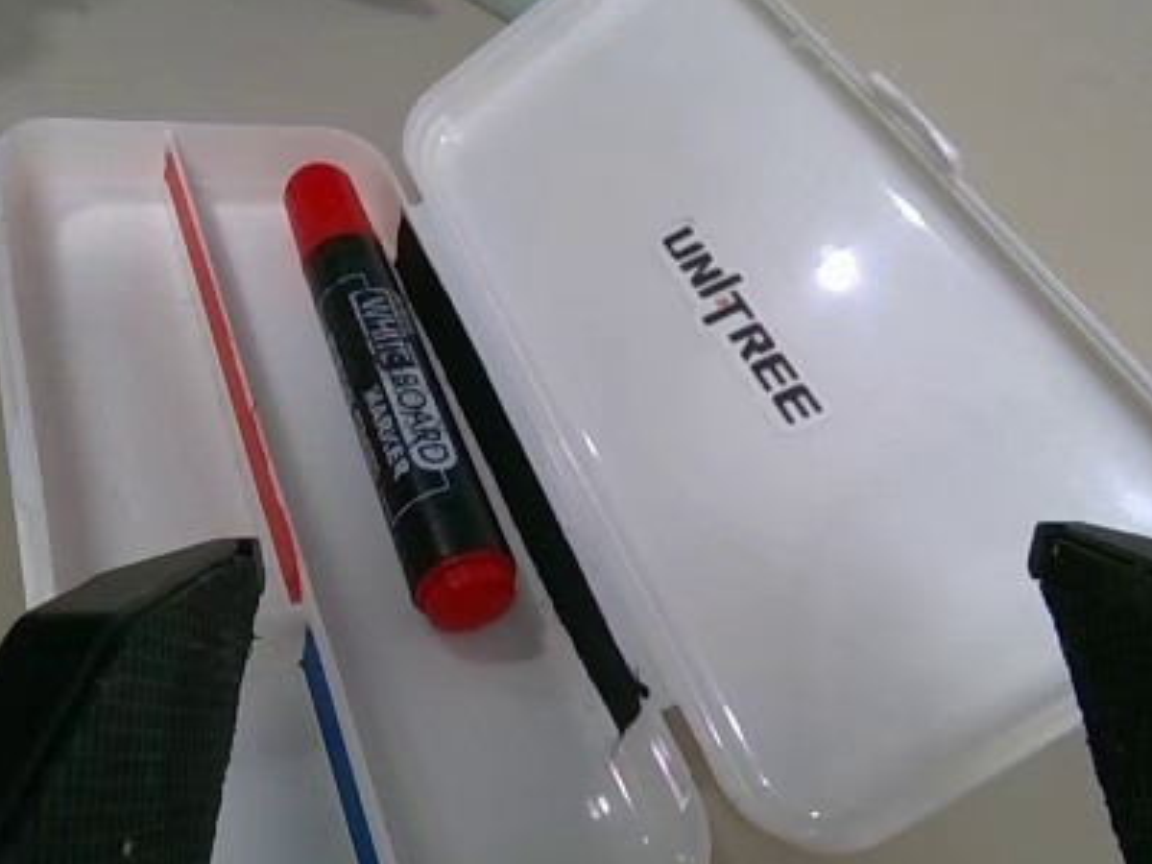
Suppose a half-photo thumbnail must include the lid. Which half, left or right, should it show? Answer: right
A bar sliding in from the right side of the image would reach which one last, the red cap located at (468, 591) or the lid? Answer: the red cap
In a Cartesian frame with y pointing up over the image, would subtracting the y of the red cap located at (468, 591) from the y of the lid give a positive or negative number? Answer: positive
